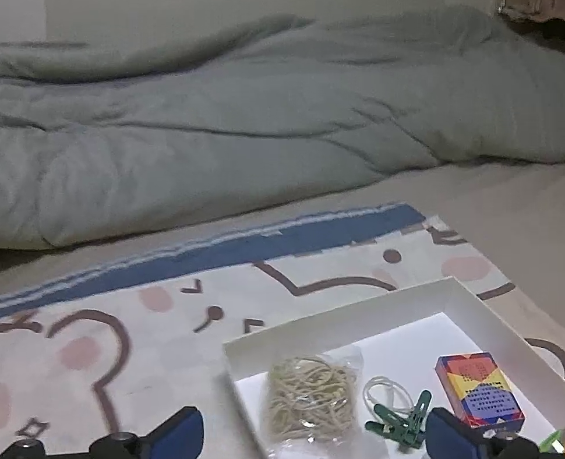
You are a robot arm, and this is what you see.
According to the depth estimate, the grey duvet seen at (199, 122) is 68.4 centimetres from the camera.
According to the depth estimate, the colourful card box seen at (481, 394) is 35.3 centimetres from the camera.
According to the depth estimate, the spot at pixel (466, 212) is 70.6 centimetres from the camera.
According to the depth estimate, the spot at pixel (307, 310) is 47.4 centimetres from the camera.
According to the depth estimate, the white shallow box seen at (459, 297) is 45.5 centimetres from the camera.
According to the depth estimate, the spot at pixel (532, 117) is 91.0 centimetres from the camera.
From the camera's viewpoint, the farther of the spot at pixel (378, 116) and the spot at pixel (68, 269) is the spot at pixel (378, 116).
